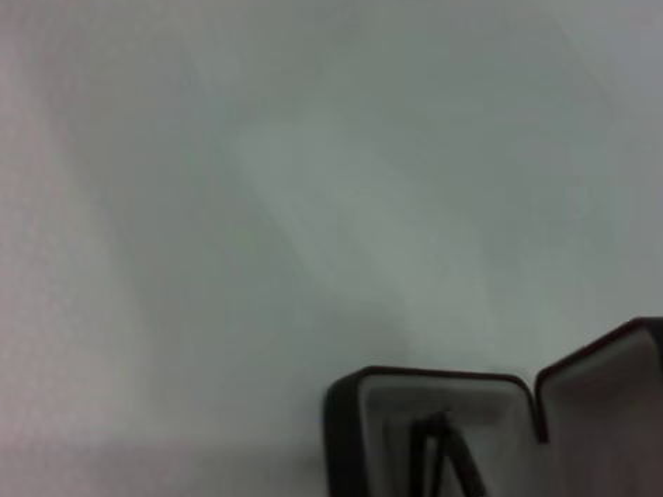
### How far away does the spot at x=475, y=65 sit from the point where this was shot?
It's roughly 29.7 cm from the lens.

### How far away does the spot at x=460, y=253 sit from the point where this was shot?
It's roughly 26.1 cm from the lens.

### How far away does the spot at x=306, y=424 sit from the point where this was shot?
It's roughly 21.0 cm from the lens.

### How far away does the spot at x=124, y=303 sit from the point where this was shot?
It's roughly 19.4 cm from the lens.

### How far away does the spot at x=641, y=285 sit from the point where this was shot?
It's roughly 30.8 cm from the lens.

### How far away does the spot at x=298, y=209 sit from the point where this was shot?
It's roughly 23.1 cm from the lens.

